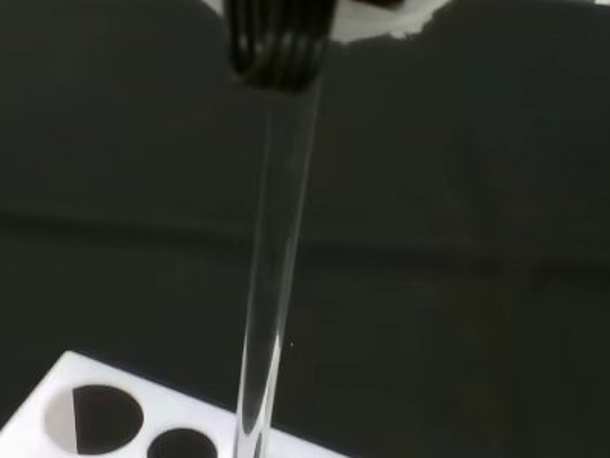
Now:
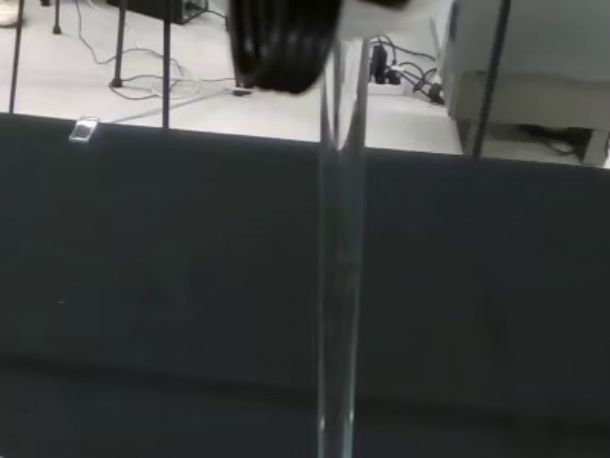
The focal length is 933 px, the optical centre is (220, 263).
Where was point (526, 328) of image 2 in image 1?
[507, 168]
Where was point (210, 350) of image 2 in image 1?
[140, 197]
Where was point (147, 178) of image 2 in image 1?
[71, 15]
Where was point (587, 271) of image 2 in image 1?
[575, 108]
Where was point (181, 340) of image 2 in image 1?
[106, 187]
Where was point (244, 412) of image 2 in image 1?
[179, 264]
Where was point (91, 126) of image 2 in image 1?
out of view
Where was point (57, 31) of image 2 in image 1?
out of view
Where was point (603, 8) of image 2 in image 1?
out of view
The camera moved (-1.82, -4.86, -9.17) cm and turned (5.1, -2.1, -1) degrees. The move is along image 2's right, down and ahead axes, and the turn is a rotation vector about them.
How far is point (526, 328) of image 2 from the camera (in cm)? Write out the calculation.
In image 1: (507, 168)
Lens distortion: small
Corrected for the turn = (507, 168) rotated by (-5.1, 2.1, 1) degrees = (544, 256)
Shift in y = 256 - 328 = -72 px
Pixels from centre = 256 - 263 = -7 px
Depth = (focal length * move down - pixels from centre * move ahead) / shift = (933 * (-4.86) - (-7) * (-9.17)) / (-72) = (-4534.38 - 64.19) / (-72) = -4598.57 / (-72) = 63.9 cm
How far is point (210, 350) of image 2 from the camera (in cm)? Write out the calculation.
In image 1: (140, 197)
Lens distortion: small
Corrected for the turn = (140, 197) rotated by (-5.1, 2.1, 1) degrees = (175, 279)
Shift in y = 279 - 350 = -71 px
Pixels from centre = 279 - 263 = 16 px
Depth = (focal length * move down - pixels from centre * move ahead) / shift = (933 * (-4.86) - 16 * (-9.17)) / (-71) = (-4534.38 - (-146.72)) / (-71) = -4387.66 / (-71) = 61.8 cm
